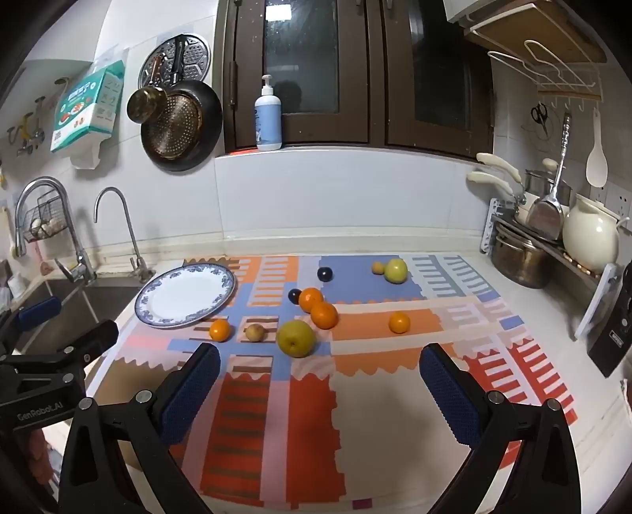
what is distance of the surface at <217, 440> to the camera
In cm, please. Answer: About 19.9 centimetres.
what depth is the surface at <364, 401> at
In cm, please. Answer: About 25.0 centimetres.
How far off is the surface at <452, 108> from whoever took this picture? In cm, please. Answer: About 49.0 centimetres.
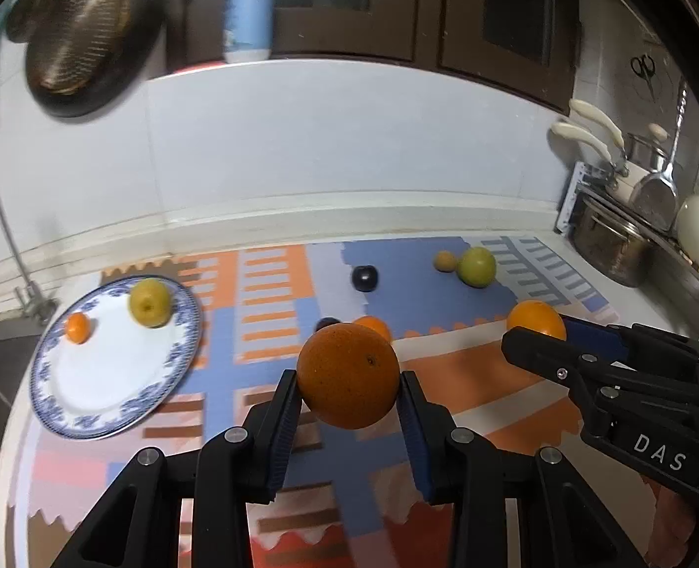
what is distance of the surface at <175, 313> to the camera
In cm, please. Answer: About 27.5 centimetres.
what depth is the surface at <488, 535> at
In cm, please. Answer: About 3.8 centimetres.
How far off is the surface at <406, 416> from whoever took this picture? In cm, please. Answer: About 9.4 centimetres.
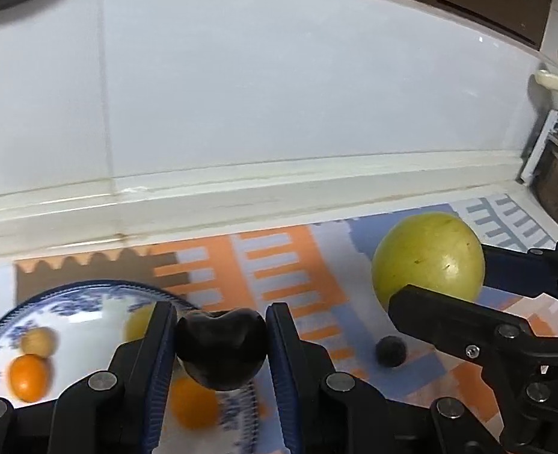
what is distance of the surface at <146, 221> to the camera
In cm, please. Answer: About 34.9 centimetres.
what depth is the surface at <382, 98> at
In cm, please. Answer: About 39.0 centimetres.
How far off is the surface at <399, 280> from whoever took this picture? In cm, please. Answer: About 14.4 centimetres.
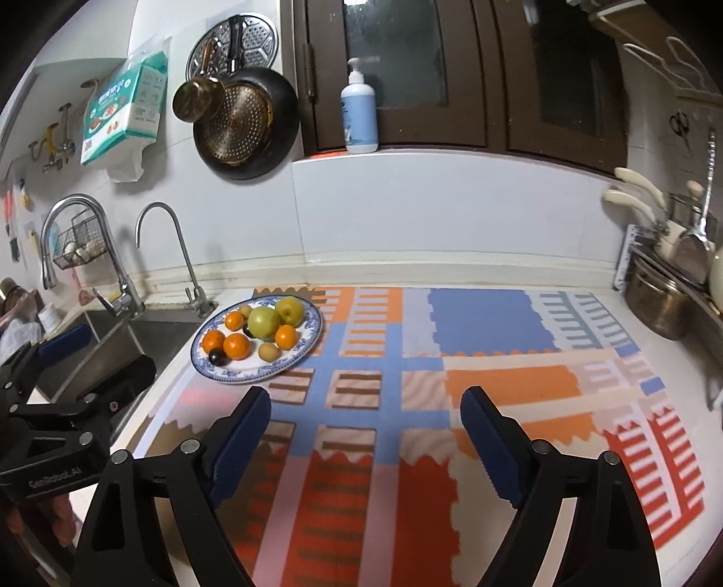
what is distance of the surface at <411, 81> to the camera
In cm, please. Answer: About 40.1 centimetres.
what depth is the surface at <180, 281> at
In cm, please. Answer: About 59.6 centimetres.
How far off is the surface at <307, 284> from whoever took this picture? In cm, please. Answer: About 56.1 centimetres.
